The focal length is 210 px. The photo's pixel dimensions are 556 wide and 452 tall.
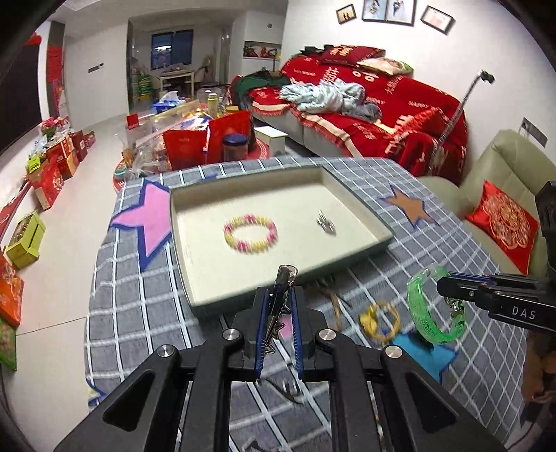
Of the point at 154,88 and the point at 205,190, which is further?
the point at 154,88

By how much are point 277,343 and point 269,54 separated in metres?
4.991

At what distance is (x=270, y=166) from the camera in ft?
1.460

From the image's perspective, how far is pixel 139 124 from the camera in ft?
2.006

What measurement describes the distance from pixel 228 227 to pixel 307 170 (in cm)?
19.8

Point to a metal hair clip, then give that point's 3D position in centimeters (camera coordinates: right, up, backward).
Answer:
[284,278], at (0.3, -2.5, -13.1)

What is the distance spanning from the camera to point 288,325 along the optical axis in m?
0.212

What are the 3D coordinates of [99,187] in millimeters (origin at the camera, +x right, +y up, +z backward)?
(-1479, 417, -1256)

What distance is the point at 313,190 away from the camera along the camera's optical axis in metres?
0.394

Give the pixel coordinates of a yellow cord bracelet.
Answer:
(378,320)

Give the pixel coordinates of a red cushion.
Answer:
[500,226]

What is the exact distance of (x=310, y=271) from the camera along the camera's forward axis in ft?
0.737

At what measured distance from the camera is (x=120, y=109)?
2.775 metres

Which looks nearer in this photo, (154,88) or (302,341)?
(302,341)

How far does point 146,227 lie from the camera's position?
28.3cm

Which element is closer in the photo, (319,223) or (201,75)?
(319,223)

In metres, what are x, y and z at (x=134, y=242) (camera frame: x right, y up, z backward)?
(-0.210, -0.007, -0.258)

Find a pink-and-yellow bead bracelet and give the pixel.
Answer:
[251,233]

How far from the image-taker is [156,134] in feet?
1.733

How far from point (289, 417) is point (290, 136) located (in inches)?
74.48
